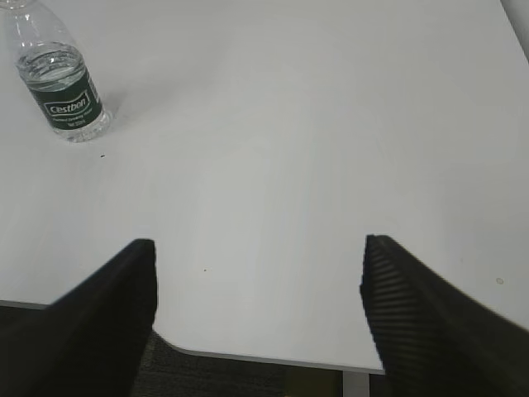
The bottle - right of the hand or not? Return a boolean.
false
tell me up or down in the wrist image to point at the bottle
up
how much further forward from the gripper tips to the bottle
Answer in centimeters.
29.6 cm
